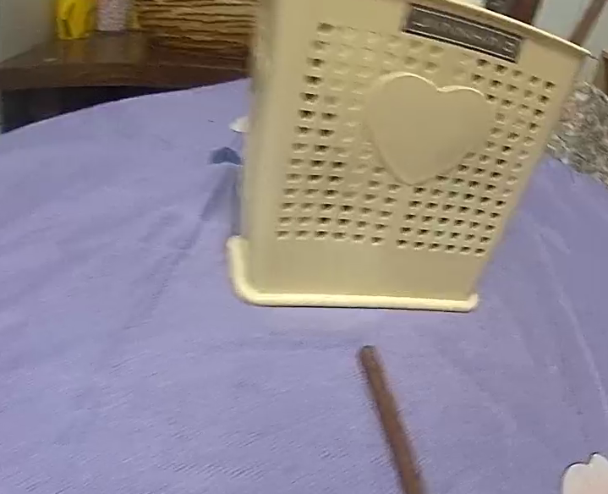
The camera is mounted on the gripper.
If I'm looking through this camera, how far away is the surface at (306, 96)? 19.9 cm
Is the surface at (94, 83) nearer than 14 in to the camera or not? no
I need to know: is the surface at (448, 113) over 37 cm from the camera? no
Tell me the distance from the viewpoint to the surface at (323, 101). 19.8 cm
